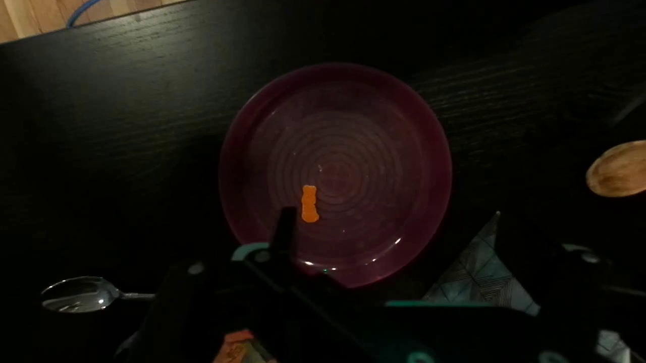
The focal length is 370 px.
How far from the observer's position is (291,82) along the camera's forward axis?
0.28 meters

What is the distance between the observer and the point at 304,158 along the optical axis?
1.003 ft

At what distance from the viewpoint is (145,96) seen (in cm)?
29.2

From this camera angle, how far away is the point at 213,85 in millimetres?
292

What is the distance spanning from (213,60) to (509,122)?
24.3 cm

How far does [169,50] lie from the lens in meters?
0.28

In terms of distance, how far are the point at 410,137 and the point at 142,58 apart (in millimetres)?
220

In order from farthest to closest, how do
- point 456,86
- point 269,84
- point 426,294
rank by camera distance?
1. point 426,294
2. point 456,86
3. point 269,84

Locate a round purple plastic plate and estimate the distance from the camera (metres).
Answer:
(431, 166), 0.306 metres

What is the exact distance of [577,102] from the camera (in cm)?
30.2

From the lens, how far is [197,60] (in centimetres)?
28.7

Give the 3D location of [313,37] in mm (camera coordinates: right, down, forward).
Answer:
(-9, -113, 286)

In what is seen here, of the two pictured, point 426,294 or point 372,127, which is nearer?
point 372,127

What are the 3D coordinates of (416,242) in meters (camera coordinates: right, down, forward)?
(0.076, 0.049, 0.308)

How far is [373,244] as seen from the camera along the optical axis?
321 millimetres

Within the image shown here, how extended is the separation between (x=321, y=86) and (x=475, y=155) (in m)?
0.14

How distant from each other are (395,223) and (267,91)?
0.15 meters

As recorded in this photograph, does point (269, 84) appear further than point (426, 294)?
No
